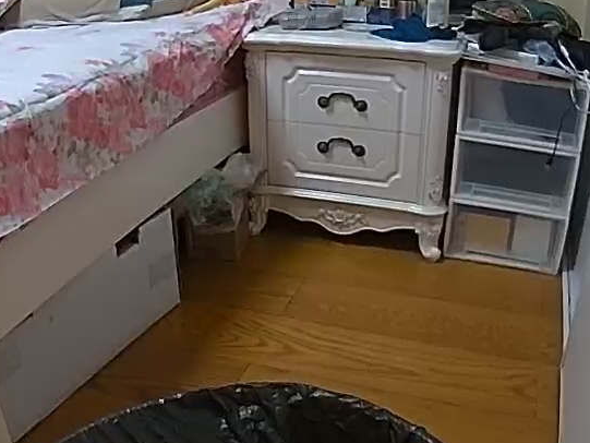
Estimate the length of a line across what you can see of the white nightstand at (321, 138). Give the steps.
Physical size: about 49.8 cm
Opposite edges: (250, 132), (447, 149)
Size in pixels = sqrt((447 - 250)^2 + (149 - 132)^2) = 198 px
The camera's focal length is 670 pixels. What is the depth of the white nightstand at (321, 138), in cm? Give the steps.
Distance from the camera = focal length * physical size / size in pixels = 670 * 49.8 / 198 = 168.5 cm
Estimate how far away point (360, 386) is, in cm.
129.0
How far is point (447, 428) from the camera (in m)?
1.18
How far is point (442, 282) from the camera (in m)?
1.63
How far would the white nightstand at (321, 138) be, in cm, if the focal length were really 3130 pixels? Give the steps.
Distance from the camera = focal length * physical size / size in pixels = 3130 * 49.8 / 198 = 787.2 cm
